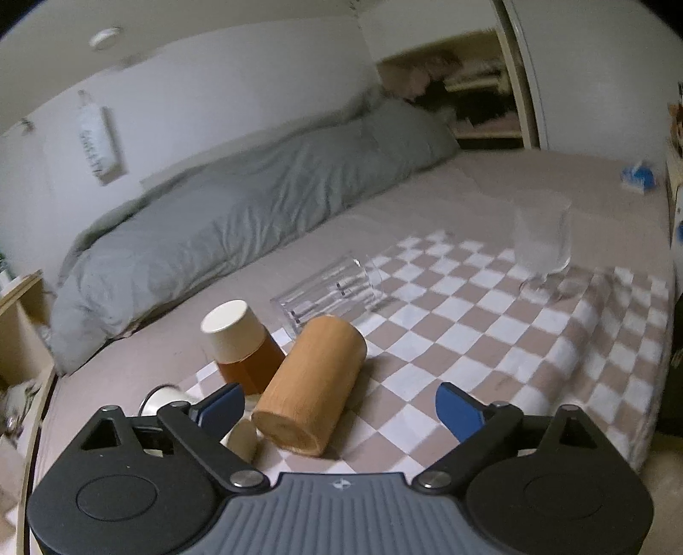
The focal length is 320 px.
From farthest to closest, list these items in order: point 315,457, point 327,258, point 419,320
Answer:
1. point 327,258
2. point 419,320
3. point 315,457

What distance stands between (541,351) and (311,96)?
1.564 m

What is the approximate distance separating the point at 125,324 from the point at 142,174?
666 millimetres

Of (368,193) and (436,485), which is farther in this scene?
(368,193)

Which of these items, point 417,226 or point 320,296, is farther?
point 417,226

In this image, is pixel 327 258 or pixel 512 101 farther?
pixel 512 101

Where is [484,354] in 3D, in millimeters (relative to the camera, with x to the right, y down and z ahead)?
(147, 45, 303)

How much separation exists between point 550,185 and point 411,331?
81.7 centimetres

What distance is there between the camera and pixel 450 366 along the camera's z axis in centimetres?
30.5

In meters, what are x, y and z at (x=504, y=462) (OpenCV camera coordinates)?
(0.038, 0.035, 0.061)

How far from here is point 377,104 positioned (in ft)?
4.727

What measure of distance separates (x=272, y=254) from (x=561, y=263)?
0.829 metres

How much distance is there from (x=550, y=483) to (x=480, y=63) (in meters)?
1.726

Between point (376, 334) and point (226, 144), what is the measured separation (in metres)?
1.227

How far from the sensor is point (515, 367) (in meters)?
0.274

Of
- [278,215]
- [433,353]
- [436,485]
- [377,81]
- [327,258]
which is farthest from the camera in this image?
[377,81]

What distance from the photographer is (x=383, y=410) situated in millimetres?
286

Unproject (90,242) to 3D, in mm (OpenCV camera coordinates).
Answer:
(-917, -251, 881)

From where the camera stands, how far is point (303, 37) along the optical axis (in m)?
1.166

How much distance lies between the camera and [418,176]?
122.8 centimetres

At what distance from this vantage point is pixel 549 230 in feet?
0.922

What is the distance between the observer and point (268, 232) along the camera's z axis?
3.280 ft

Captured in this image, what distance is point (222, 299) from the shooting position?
0.806 meters
